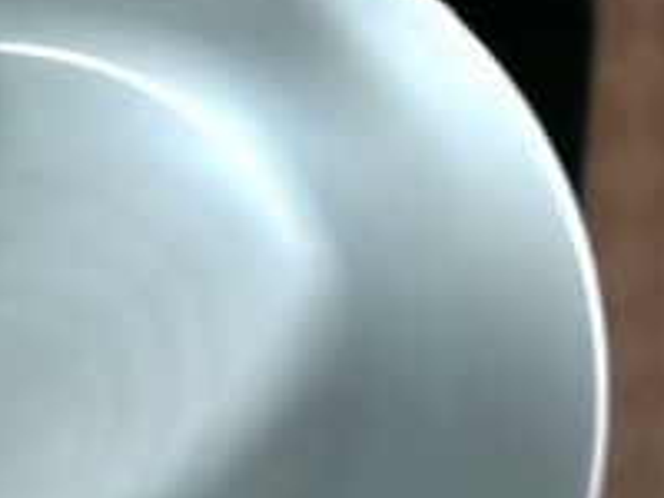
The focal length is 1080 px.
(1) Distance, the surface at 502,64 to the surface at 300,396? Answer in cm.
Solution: about 5.4cm
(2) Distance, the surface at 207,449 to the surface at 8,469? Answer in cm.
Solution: about 2.6cm
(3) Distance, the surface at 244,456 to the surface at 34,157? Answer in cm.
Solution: about 5.0cm
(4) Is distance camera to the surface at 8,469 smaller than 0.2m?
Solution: yes
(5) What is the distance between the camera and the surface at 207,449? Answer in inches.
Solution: about 6.1in
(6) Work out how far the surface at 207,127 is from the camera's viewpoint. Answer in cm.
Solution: about 14.0cm
